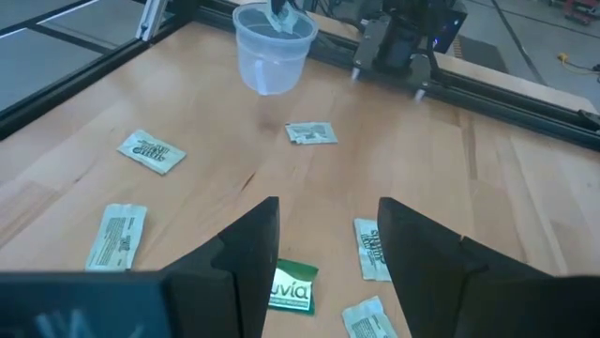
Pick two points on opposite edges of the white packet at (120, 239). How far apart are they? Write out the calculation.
Physical size ~ 3.4 cm
Edge pixels: (99, 232), (138, 245)
Size in the image = sqrt((138 - 99)**2 + (245 - 232)**2) = 41 px
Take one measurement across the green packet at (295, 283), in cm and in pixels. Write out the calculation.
Physical size ~ 3.6 cm
Edge pixels: (290, 311), (300, 263)
Size in the image = sqrt((300 - 290)**2 + (311 - 263)**2) = 49 px
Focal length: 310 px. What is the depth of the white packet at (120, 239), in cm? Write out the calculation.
Depth = focal length * physical size / size in the image = 310 * 3.4 / 41 = 25.7 cm
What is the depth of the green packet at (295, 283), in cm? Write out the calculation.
Depth = focal length * physical size / size in the image = 310 * 3.6 / 49 = 22.8 cm
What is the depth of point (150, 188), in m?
0.282
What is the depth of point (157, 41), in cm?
46.4
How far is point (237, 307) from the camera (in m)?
0.061
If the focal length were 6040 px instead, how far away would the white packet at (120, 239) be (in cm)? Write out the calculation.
Depth = focal length * physical size / size in the image = 6040 * 3.4 / 41 = 500.9 cm
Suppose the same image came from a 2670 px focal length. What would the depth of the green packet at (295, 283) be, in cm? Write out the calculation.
Depth = focal length * physical size / size in the image = 2670 * 3.6 / 49 = 196.2 cm
